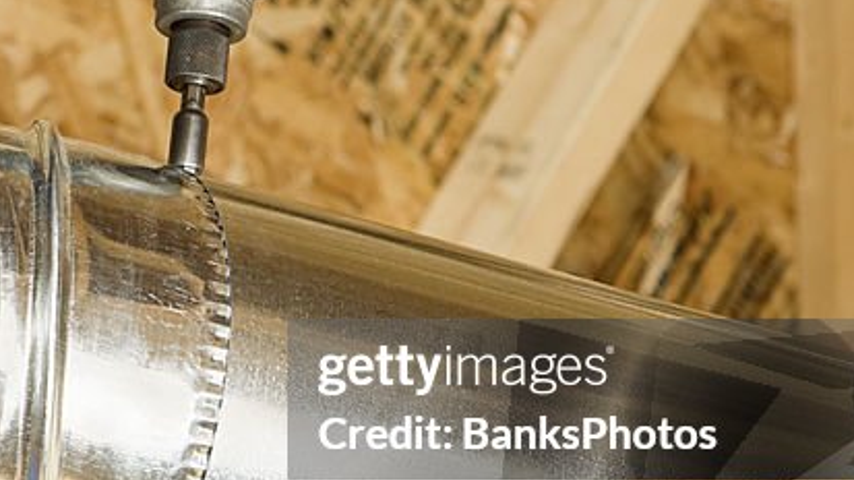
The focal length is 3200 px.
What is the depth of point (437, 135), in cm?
189.8
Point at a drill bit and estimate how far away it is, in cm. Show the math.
Pixel: (193, 87)
Endpoints: (185, 172), (201, 17)
Span in the image = √((201 − 185)² + (172 − 17)²) = 156 px
Physical span ≈ 5.4 cm
Depth = focal length × physical span ÷ span in the image = 3200 × 5.4 ÷ 156 = 110.8 cm
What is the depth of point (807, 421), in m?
1.090
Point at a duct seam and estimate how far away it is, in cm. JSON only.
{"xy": [42, 379], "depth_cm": 102.0}
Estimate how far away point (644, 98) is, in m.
1.927
